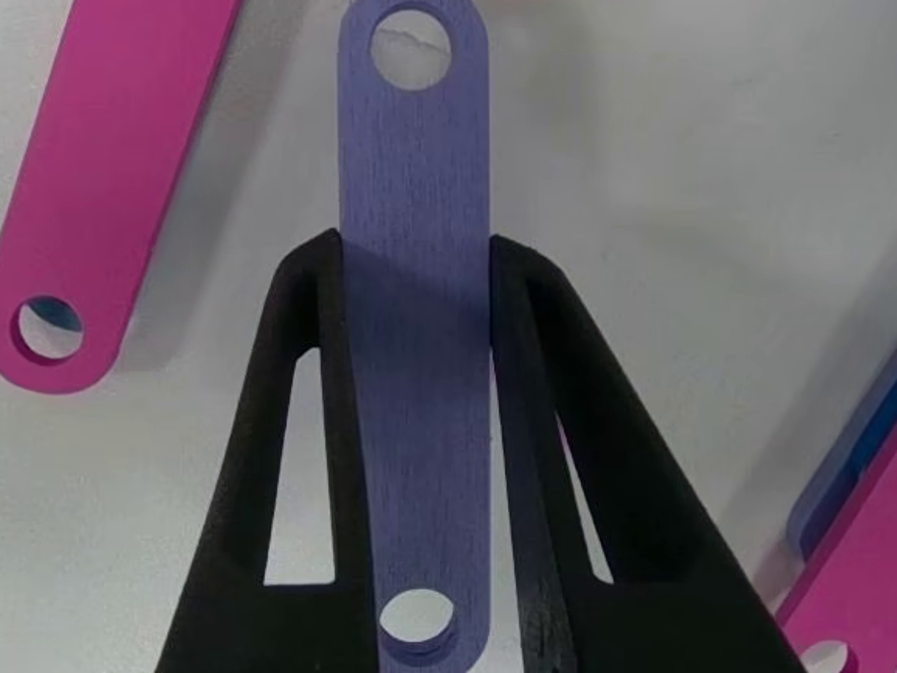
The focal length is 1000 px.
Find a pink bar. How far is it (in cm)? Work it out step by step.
Position in the image: (149, 65)
Edge pixels: (63, 33), (212, 85)
Size in pixels = √((212 - 63)² + (85 - 33)²) = 158 px
Actual size ≈ 2.0 cm
Distance = focal length × actual size / size in pixels = 1000 × 2.0 / 158 = 12.7 cm
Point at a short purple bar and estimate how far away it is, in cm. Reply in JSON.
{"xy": [412, 141], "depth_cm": 12.0}
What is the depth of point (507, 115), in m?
0.143
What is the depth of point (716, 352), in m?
0.151
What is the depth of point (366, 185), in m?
0.121
